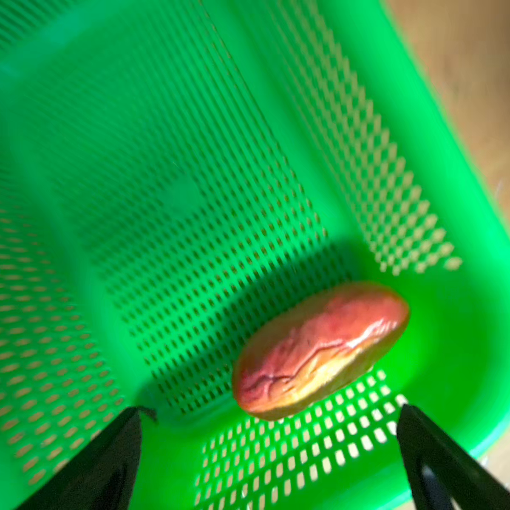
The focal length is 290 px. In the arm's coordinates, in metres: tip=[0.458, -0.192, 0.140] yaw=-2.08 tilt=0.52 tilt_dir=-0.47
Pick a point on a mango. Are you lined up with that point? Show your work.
Mango: pixel (319, 349)
Spot straight below the gripper: (268, 352)
Error right in the image ~ 0.031 m
Error up in the image ~ 0.005 m
Image right, in the arm's axes = (cos(yaw), sin(yaw)) = (cos(-2.08), sin(-2.08)) = (-0.487, -0.873)
Image up, in the arm's axes = (-sin(yaw), cos(yaw)) = (0.873, -0.487)
Move = error right * image right + error up * image up = 0.031 * (-0.487, -0.873) + 0.005 * (0.873, -0.487) = (-0.011, -0.029) m
Target = tip + move = (0.458, -0.192) + (-0.011, -0.029) = (0.447, -0.221) m
Distance to move = sqrt((-0.011)**2 + (-0.029)**2) = 0.031 m
Lined up (within 0.02 m)? 0.031 >= 0.02, so no
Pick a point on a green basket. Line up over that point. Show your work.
Green basket: pixel (486, 309)
Spot straight below the gripper: (268, 352)
Error right in the image ~ 0.096 m
Error up in the image ~ 0.031 m
Image right, in the arm's axes = (cos(yaw), sin(yaw)) = (cos(-2.08), sin(-2.08)) = (-0.487, -0.873)
Image up, in the arm's axes = (-sin(yaw), cos(yaw)) = (0.873, -0.487)
Move = error right * image right + error up * image up = 0.096 * (-0.487, -0.873) + 0.031 * (0.873, -0.487) = (-0.020, -0.099) m
Target = tip + move = (0.458, -0.192) + (-0.020, -0.099) = (0.438, -0.291) m
Distance to move = sqrt((-0.020)**2 + (-0.099)**2) = 0.101 m
Already lined up (within 0.02 m)? 0.101 >= 0.02, so no
